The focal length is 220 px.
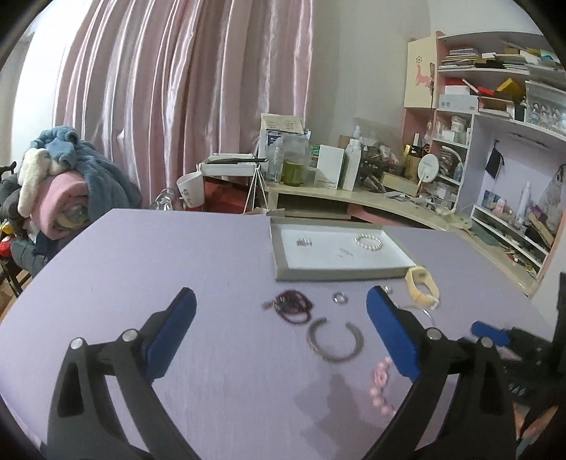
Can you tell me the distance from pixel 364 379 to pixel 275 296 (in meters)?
0.168

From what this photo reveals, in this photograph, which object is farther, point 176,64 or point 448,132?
point 448,132

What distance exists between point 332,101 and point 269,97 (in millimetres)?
363

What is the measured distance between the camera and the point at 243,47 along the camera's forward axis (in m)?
0.804

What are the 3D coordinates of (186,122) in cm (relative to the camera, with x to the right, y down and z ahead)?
(-48.1, -54.2, 91.8)

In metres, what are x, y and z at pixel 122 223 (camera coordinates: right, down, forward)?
(-0.391, -0.019, 0.429)

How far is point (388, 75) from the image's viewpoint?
101.5cm

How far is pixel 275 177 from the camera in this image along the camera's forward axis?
2.792 feet

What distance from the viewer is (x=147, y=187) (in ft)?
3.372

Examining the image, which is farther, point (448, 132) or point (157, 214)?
point (448, 132)

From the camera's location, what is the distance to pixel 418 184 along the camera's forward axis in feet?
3.376

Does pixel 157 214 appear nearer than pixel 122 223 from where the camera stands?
No

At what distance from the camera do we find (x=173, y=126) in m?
0.889

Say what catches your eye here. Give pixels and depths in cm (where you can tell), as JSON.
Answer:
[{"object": "purple tabletop", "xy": [159, 262], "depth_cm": 32.9}, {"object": "dark beaded bracelet", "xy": [294, 306]}, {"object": "open silver bangle", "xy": [335, 341]}, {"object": "small ring", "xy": [340, 298]}, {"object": "pearl bracelet", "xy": [368, 242]}]

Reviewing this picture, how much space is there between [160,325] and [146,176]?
1.209 metres

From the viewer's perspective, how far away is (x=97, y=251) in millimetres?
317

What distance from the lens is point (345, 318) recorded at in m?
0.272

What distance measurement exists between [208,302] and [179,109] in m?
1.006
